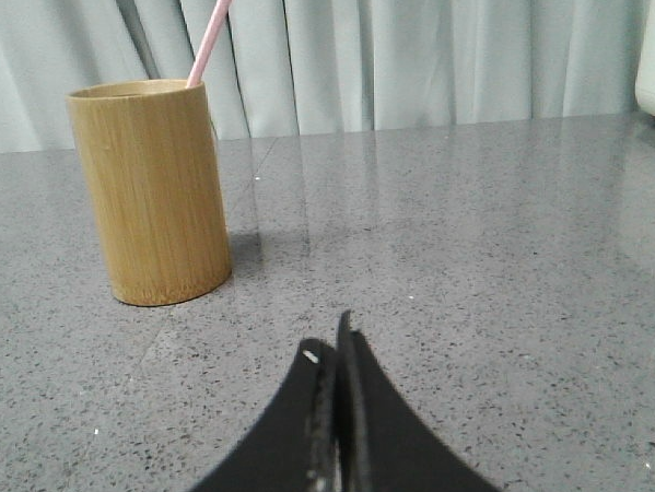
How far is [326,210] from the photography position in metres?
0.48

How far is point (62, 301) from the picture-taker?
36.1 cm

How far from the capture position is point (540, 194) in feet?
1.55

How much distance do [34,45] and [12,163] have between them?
0.16 metres

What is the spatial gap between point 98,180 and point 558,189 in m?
0.38

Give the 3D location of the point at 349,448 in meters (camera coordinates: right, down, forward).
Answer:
(0.003, 0.031, 0.084)

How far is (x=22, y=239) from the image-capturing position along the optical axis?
1.551 ft

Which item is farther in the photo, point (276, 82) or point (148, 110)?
point (276, 82)

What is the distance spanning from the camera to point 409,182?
53.6cm

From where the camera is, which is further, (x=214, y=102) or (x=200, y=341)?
(x=214, y=102)

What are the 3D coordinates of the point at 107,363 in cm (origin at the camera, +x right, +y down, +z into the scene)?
(-11.8, 6.3, 29.1)

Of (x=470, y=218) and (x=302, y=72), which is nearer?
(x=470, y=218)

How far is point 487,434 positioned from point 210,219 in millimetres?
206

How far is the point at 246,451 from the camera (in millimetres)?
74

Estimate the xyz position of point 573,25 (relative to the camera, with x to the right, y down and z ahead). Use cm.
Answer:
(30.9, -27.7, 67.8)

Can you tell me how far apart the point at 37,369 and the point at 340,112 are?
56.0cm

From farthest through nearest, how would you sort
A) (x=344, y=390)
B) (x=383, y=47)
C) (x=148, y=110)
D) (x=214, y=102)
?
(x=214, y=102) > (x=383, y=47) > (x=148, y=110) > (x=344, y=390)

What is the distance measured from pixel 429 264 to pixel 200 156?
166 mm

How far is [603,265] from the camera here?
34.8 cm

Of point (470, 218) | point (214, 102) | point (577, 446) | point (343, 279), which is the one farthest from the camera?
point (214, 102)

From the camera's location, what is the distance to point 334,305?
32.7cm

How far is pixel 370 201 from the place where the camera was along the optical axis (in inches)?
19.33

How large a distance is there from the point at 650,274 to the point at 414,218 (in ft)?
0.57
